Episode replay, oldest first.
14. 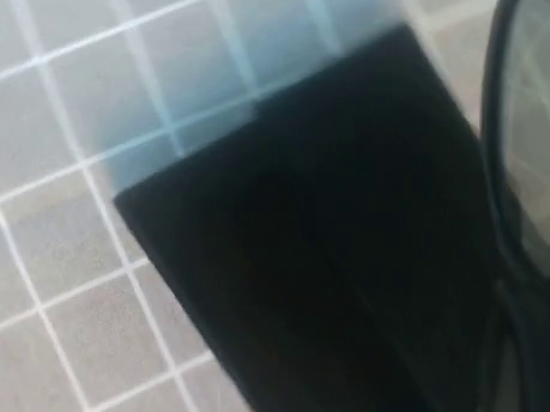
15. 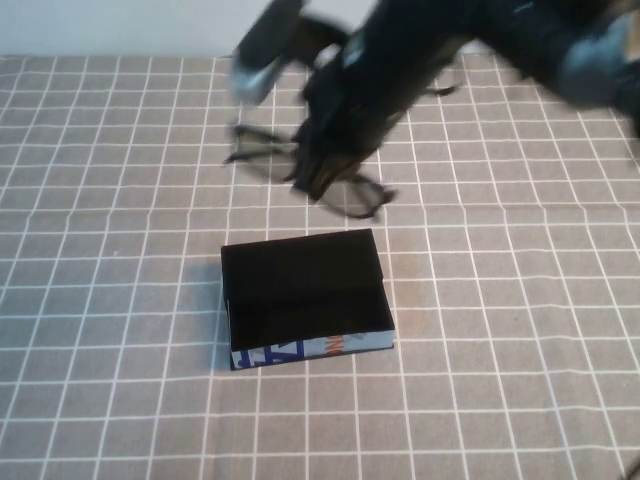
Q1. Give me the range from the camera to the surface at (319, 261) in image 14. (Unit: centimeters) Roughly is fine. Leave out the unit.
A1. 30

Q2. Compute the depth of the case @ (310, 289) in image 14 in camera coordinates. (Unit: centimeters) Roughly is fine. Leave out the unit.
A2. 30

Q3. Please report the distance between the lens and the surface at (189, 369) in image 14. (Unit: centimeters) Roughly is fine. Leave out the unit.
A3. 31

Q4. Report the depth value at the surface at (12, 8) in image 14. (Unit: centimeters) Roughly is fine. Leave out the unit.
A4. 31

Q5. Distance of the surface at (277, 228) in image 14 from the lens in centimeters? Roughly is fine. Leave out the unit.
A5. 30

